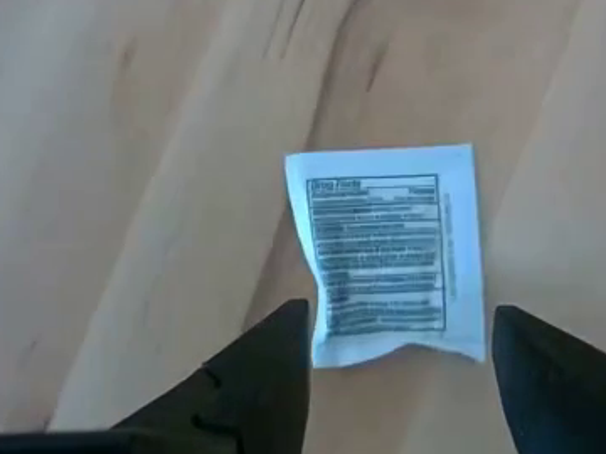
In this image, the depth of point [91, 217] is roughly 0.148 meters.
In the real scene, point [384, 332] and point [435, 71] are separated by 0.070 meters, point to point.
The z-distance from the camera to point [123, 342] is 0.146 meters.
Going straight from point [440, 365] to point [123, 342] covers 0.083 meters.
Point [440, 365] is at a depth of 0.140 meters.
